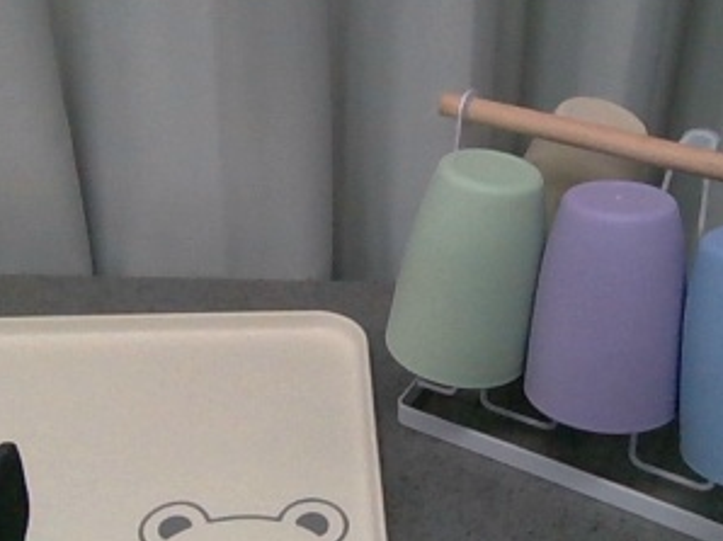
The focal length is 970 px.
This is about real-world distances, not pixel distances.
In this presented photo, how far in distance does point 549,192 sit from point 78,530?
301 millimetres

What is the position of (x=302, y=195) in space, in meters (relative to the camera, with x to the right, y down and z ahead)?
(-0.042, -0.053, 0.673)

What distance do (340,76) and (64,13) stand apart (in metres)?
0.184

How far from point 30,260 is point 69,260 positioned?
0.093ft

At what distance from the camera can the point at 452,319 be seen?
49.3 cm

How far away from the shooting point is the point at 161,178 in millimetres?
665

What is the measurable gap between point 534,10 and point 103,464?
0.398 meters

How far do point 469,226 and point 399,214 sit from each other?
8.41 inches

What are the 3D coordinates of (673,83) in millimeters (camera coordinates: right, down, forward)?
(216, -130, 675)

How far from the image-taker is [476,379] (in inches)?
19.84

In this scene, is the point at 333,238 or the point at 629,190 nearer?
the point at 629,190

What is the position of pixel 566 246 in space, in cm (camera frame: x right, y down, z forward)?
(9.7, -1.2, 46.2)

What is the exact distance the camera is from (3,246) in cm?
69.0

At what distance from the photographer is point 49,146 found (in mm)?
648

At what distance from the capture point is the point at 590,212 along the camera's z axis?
17.75 inches

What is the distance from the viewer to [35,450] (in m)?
0.543

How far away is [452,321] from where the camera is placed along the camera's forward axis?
49.3 centimetres

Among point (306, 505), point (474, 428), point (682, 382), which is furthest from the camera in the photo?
point (474, 428)

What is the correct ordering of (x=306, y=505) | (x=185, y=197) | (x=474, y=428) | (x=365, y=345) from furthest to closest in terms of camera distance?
(x=185, y=197) → (x=365, y=345) → (x=474, y=428) → (x=306, y=505)

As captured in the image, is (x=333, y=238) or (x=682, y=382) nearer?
(x=682, y=382)

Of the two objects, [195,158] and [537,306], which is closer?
[537,306]

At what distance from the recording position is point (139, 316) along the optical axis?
642 mm

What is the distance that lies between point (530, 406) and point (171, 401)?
0.698 ft
